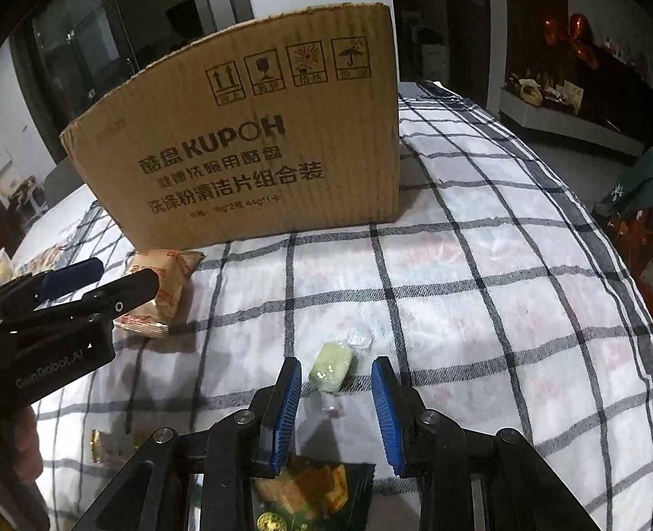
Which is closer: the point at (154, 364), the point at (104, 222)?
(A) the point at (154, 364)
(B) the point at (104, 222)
(A) the point at (154, 364)
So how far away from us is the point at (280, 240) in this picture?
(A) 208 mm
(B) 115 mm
(A) 208 mm
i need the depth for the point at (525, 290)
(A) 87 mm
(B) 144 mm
(B) 144 mm
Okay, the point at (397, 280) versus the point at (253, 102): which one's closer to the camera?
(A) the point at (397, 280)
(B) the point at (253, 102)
(B) the point at (253, 102)
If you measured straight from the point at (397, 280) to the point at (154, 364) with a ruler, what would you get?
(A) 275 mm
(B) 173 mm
(B) 173 mm
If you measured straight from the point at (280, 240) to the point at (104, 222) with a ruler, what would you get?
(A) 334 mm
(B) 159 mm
(A) 334 mm
